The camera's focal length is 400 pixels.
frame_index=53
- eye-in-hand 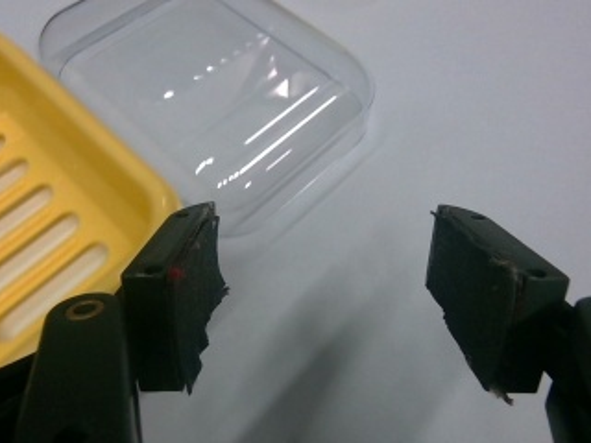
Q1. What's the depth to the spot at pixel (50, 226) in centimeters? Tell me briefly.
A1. Somewhere near 14.1 centimeters.

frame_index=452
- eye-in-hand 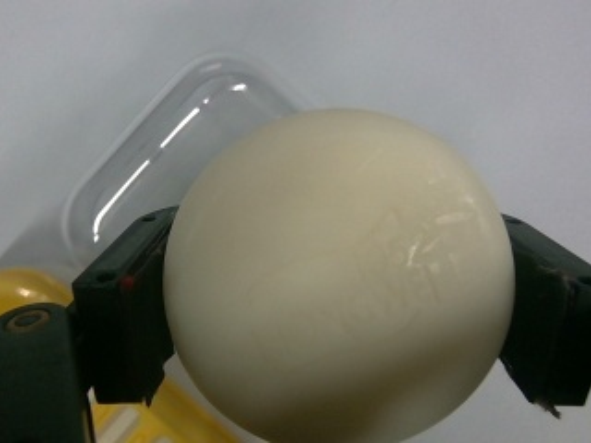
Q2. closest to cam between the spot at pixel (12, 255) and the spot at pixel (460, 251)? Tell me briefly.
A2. The spot at pixel (460, 251), I think.

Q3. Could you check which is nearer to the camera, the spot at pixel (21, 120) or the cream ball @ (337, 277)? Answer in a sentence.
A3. Pretty sure it's the cream ball @ (337, 277).

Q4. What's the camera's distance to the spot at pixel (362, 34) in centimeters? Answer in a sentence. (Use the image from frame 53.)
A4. I'd say 20.3 centimeters.

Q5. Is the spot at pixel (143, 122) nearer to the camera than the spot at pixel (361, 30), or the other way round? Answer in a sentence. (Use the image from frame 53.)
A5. The spot at pixel (143, 122) is in front.

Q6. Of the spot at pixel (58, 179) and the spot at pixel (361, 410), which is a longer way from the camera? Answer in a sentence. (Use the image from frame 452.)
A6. I think the spot at pixel (58, 179).

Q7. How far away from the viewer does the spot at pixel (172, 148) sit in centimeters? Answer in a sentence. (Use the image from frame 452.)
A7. I'd estimate 15.8 centimeters.

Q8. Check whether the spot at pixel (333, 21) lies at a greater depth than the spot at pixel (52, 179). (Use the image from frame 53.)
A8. Yes.

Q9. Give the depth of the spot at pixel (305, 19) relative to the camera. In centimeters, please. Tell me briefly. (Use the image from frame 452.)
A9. About 15.8 centimeters.

